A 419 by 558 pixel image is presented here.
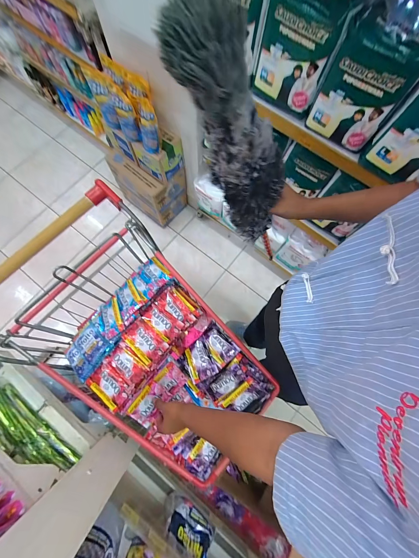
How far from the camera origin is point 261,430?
0.340m

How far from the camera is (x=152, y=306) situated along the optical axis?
0.630m

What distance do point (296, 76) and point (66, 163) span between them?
164.0 centimetres

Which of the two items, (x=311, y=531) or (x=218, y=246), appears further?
(x=218, y=246)

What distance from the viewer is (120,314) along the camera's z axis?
2.056ft

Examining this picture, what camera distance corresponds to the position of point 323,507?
214 mm

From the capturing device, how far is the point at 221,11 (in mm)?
231

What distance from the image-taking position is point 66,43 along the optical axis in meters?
1.155

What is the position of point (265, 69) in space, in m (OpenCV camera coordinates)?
(0.151, -0.566, 0.629)

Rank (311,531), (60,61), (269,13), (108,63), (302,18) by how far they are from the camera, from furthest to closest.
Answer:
(60,61) > (108,63) > (269,13) > (302,18) > (311,531)

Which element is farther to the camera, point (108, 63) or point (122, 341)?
point (108, 63)

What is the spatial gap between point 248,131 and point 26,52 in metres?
2.052

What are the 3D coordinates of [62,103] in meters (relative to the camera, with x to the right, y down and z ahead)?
(-1.003, -1.205, 1.594)

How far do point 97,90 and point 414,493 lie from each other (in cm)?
137.1

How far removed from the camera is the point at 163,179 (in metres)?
1.170

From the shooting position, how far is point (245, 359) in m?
0.622

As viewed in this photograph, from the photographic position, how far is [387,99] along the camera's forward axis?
1.752 feet

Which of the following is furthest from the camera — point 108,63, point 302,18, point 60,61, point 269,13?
point 60,61

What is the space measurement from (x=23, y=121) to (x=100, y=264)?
2.067 meters

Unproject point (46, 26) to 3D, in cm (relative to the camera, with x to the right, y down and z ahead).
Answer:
(-82.6, -128.3, 118.4)

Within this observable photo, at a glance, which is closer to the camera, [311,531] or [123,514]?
[311,531]

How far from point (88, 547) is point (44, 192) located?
1901 mm

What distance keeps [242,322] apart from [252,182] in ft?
3.451
